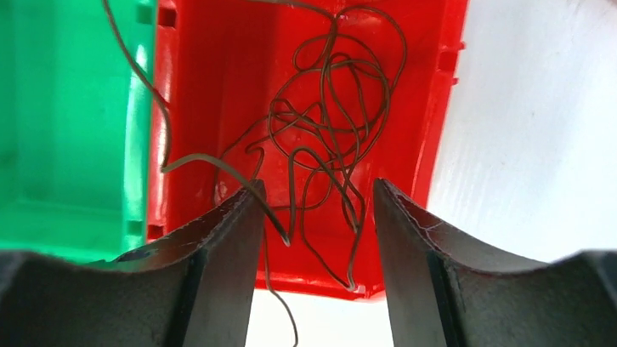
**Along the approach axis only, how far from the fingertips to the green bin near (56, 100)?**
7.8 centimeters.

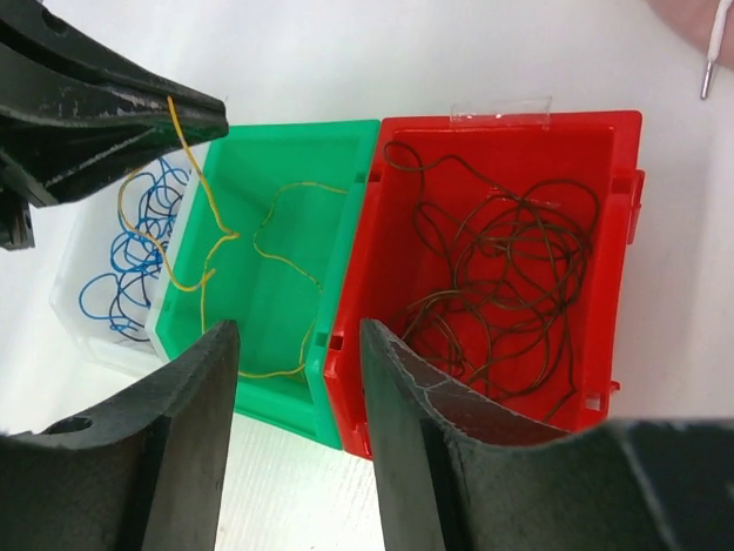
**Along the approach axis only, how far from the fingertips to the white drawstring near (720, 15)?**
18.2 centimeters.

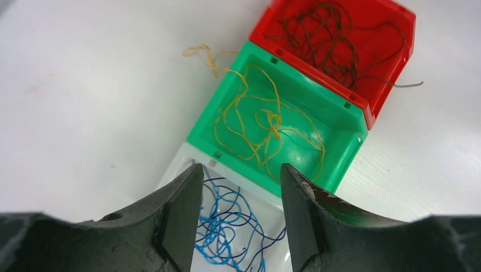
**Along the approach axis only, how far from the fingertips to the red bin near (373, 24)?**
20.3 centimeters.

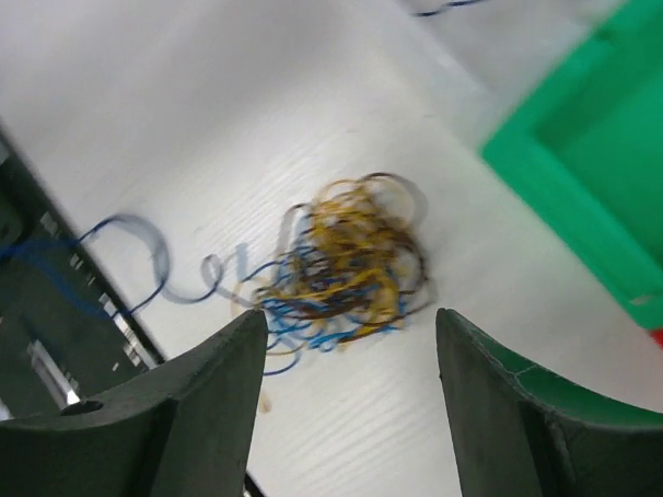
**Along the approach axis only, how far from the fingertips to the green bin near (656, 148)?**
12.2 centimeters.

